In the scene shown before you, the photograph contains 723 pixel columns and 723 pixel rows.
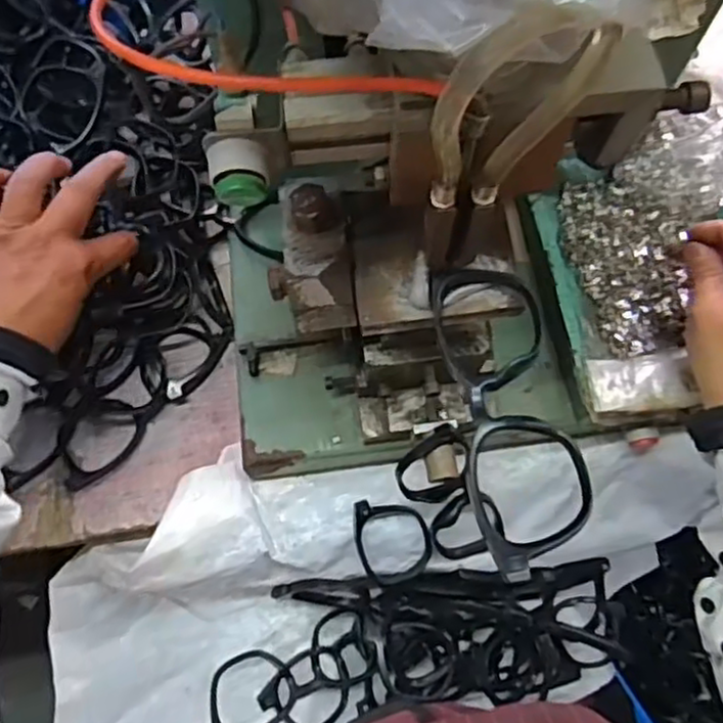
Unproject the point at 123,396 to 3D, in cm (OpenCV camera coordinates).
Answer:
(-17.0, 2.1, 51.0)

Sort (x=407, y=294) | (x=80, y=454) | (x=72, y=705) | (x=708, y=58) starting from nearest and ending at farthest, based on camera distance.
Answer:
(x=407, y=294) < (x=80, y=454) < (x=72, y=705) < (x=708, y=58)

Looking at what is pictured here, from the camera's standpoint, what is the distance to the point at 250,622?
52.6 centimetres

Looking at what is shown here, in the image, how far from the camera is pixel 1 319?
1.246ft

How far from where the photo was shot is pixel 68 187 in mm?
398

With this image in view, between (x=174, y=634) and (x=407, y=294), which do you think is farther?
(x=174, y=634)

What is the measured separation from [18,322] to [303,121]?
0.737 ft

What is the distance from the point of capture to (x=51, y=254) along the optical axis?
0.390 meters

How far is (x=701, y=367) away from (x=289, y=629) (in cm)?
33.0

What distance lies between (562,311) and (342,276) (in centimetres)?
18.5

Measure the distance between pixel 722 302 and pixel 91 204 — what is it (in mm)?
366

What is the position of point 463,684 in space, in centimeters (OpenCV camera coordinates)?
(6.9, 21.5, 50.9)

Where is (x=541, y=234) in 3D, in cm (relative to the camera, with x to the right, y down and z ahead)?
(12.0, -8.9, 47.2)

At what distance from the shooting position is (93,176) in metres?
0.407

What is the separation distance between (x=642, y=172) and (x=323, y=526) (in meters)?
0.317

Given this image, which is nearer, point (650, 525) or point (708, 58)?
point (650, 525)

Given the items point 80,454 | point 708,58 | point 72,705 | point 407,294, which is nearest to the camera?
point 407,294

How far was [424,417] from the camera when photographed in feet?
1.412

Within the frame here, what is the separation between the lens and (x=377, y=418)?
1.443 ft

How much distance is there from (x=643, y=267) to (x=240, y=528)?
1.036ft

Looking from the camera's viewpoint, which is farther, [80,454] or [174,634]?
[174,634]

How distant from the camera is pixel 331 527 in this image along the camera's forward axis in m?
0.476

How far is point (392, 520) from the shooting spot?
0.479 m
